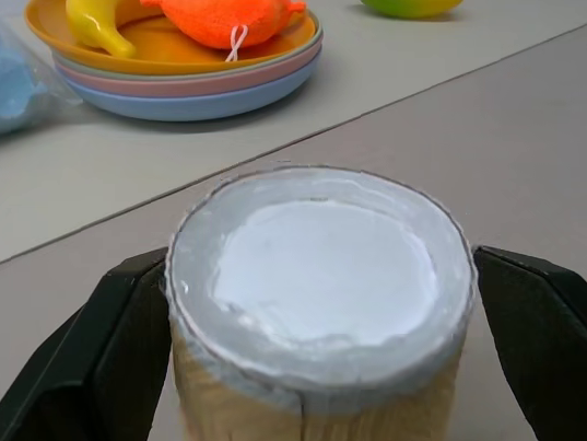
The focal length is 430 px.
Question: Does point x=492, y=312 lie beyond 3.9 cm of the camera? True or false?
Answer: true

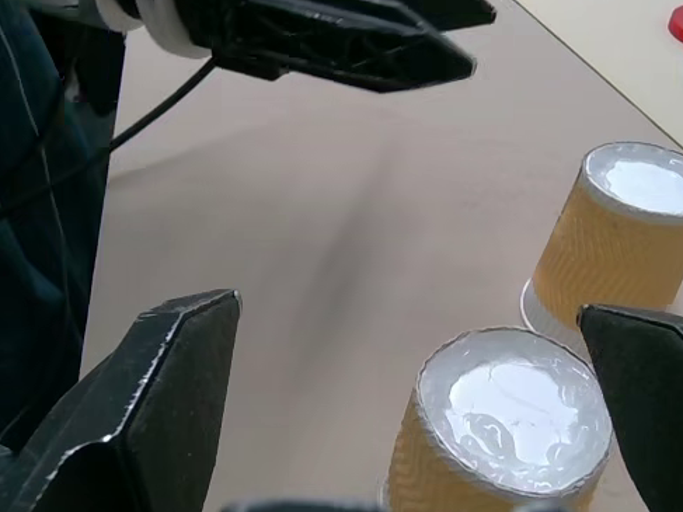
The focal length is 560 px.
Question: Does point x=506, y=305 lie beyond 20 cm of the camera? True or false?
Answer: true

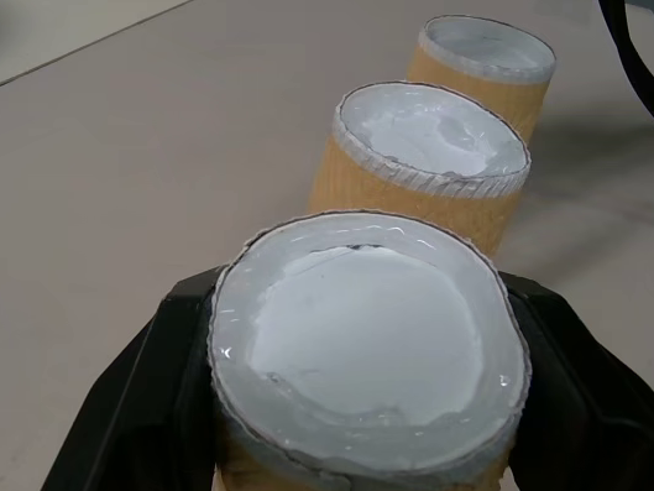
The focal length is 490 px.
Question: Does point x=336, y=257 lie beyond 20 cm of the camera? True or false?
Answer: false

